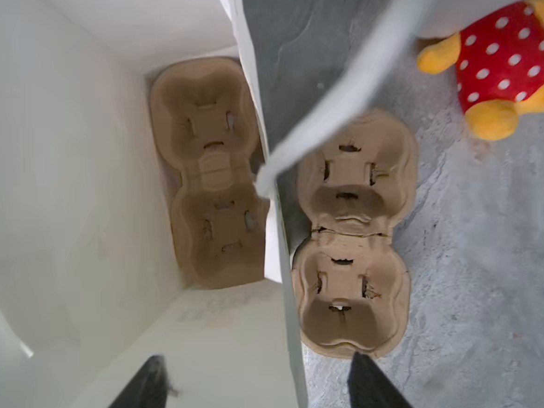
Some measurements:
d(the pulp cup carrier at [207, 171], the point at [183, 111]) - 2.6 inches
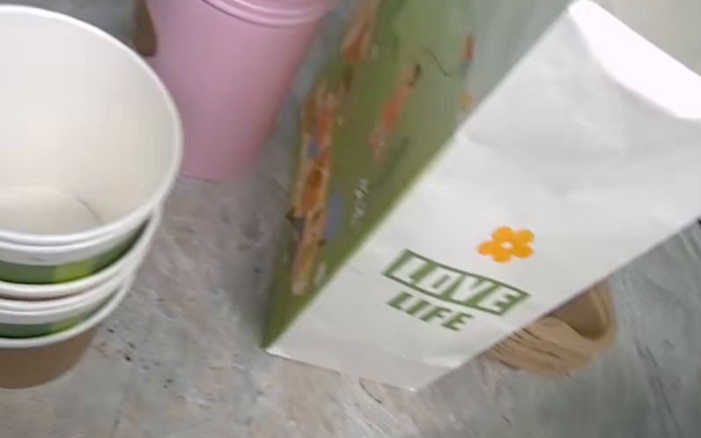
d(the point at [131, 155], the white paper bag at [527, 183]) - 6.3 inches
